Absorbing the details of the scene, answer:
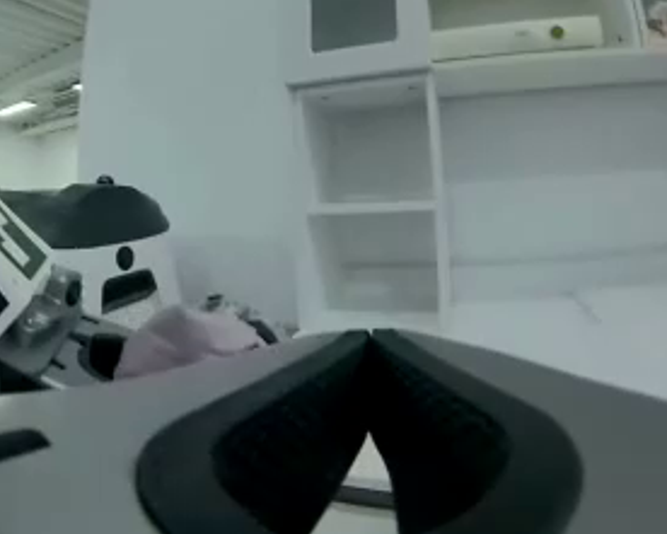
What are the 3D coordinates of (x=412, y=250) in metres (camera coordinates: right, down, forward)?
(0.189, -0.037, 0.879)

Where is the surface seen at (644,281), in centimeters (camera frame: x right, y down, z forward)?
(72.4, 8.0, 71.7)

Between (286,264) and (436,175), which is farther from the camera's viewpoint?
(286,264)

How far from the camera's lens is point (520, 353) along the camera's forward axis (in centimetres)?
56.1

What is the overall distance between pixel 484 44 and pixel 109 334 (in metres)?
0.650

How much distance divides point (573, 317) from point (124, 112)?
1459 mm

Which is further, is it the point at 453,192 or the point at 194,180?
the point at 194,180

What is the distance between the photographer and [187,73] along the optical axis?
1010 mm

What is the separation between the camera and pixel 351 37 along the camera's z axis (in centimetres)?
58.0

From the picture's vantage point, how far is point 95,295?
692 mm

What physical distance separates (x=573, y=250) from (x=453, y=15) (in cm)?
64.0

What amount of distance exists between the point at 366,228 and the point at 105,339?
729 millimetres

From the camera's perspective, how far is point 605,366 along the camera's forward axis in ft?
1.543

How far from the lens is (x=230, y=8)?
2.981ft

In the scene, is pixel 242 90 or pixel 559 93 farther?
pixel 242 90

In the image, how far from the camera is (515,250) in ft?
2.645

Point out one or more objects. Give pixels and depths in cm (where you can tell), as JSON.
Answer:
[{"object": "shelved hutch", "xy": [530, 80], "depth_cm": 61.5}, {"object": "umbrella", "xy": [194, 332]}]

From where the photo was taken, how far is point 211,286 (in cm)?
112.8
